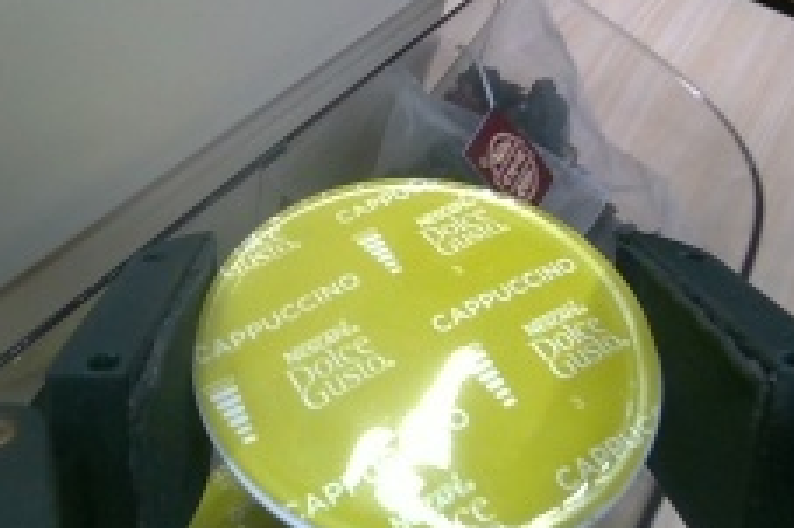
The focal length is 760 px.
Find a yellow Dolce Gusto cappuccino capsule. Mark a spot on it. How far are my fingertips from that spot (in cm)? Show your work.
Where the fingertips would meet: pixel (407, 292), depth ≈ 11.4 cm
Yellow Dolce Gusto cappuccino capsule: pixel (428, 379), depth ≈ 7.5 cm
Ahead = object depth - fingertip depth = 7.5 - 11.4 = -3.9 cm
Right of the fingertips ≈ -0.1 cm
Down from the fingertips ≈ 0.6 cm
Straight-line distance = √(ahead² + right² + down²) = √((-3.9)² + (-0.1)² + 0.6²) = 3.9 cm
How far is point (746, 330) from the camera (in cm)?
7.3
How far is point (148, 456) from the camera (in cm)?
6.7
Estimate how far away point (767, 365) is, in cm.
6.8
